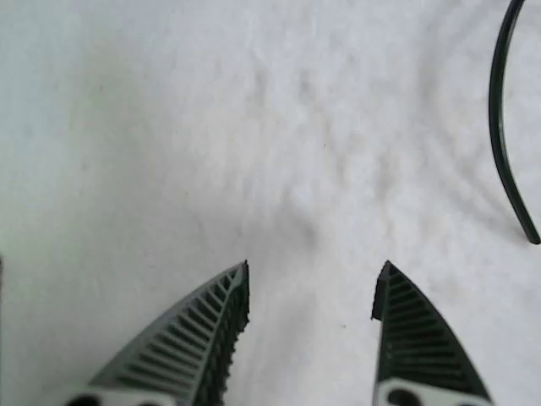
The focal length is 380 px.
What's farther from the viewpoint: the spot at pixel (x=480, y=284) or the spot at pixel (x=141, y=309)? the spot at pixel (x=141, y=309)
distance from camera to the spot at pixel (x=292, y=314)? 163 mm
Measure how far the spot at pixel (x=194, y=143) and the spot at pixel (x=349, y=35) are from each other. 86 mm
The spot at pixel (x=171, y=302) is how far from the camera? 173 mm
